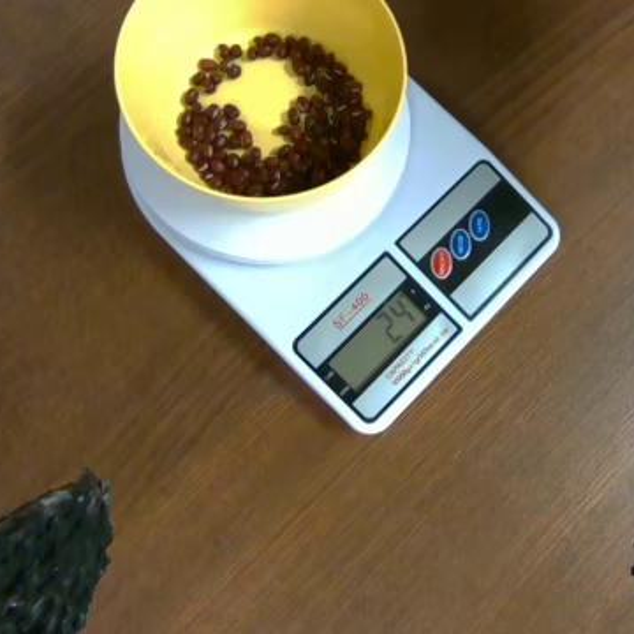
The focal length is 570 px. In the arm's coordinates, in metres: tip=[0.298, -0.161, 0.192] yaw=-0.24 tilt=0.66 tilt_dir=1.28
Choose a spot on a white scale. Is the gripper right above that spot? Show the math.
White scale: pixel (368, 280)
Going straight down, the gripper lands at: (365, 462)
Offset right in the picture ≈ 0.001 m
Offset up in the picture ≈ 0.090 m
Picture right, in the arm's axes = (cos(yaw), sin(yaw)) = (cos(-0.24), sin(-0.24)) = (0.971, -0.238)
Picture up, in the arm's axes = (-sin(yaw), cos(yaw)) = (0.238, 0.971)
Move = offset right * picture right + offset up * picture up = 0.001 * (0.971, -0.238) + 0.090 * (0.238, 0.971) = (0.022, 0.087) m
New position = tip + move = (0.298, -0.161) + (0.022, 0.087) = (0.320, -0.074) m
Length of the move = sqrt(0.022^2 + 0.087^2) = 0.090 m
Lined up (within 0.02 m)? 0.090 >= 0.02, so no
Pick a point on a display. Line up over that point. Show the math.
Display: pixel (395, 323)
Going straight down, the gripper lands at: (365, 462)
Offset right in the picture ≈ 0.014 m
Offset up in the picture ≈ 0.069 m
Picture right, in the arm's axes = (cos(yaw), sin(yaw)) = (cos(-0.24), sin(-0.24)) = (0.971, -0.238)
Picture up, in the arm's axes = (-sin(yaw), cos(yaw)) = (0.238, 0.971)
Move = offset right * picture right + offset up * picture up = 0.014 * (0.971, -0.238) + 0.069 * (0.238, 0.971) = (0.030, 0.064) m
New position = tip + move = (0.298, -0.161) + (0.030, 0.064) = (0.328, -0.097) m
Length of the move = sqrt(0.030^2 + 0.064^2) = 0.071 m
Lined up already (within 0.02 m)? 0.071 >= 0.02, so no
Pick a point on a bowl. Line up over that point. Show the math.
Bowl: pixel (176, 29)
Going straight down, the gripper lands at: (365, 462)
Offset right in the picture ≈ -0.088 m
Offset up in the picture ≈ 0.193 m
Picture right, in the arm's axes = (cos(yaw), sin(yaw)) = (cos(-0.24), sin(-0.24)) = (0.971, -0.238)
Picture up, in the arm's axes = (-sin(yaw), cos(yaw)) = (0.238, 0.971)
Move = offset right * picture right + offset up * picture up = -0.088 * (0.971, -0.238) + 0.193 * (0.238, 0.971) = (-0.040, 0.208) m
New position = tip + move = (0.298, -0.161) + (-0.040, 0.208) = (0.258, 0.047) m
Length of the move = sqrt((-0.040)^2 + 0.208^2) = 0.212 m
Lined up already (within 0.02 m)? 0.212 >= 0.02, so no
